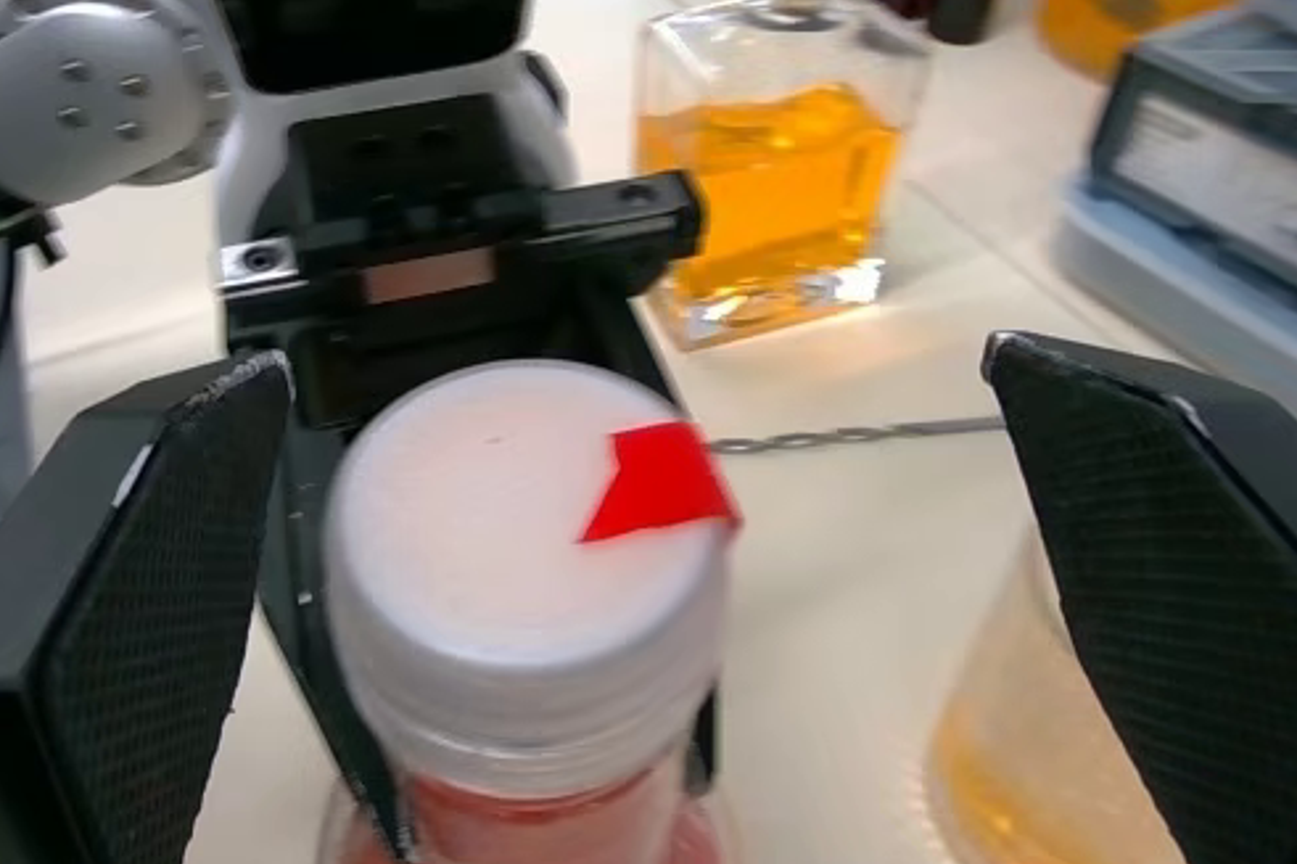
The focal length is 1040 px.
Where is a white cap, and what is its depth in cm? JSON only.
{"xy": [526, 661], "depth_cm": 7.9}
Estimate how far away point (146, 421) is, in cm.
7.7
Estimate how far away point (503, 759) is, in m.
0.084
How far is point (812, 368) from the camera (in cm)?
39.2
